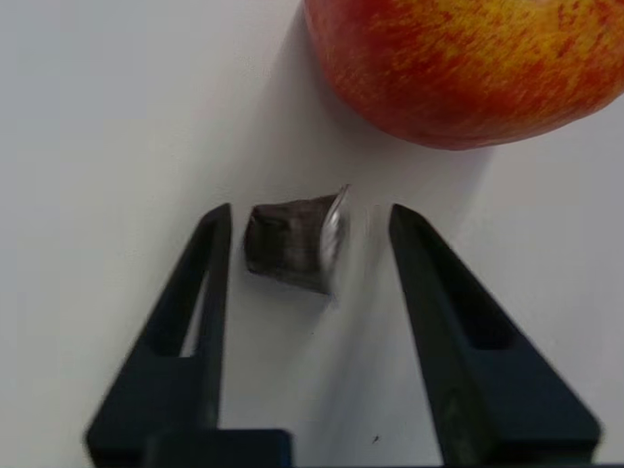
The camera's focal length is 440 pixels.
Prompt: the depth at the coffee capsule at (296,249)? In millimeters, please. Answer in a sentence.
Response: The coffee capsule at (296,249) sits about 118 mm away.

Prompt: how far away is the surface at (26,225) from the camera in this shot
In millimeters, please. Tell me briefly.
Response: Estimated at 124 mm.

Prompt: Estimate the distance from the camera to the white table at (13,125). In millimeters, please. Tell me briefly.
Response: Estimated at 121 mm.

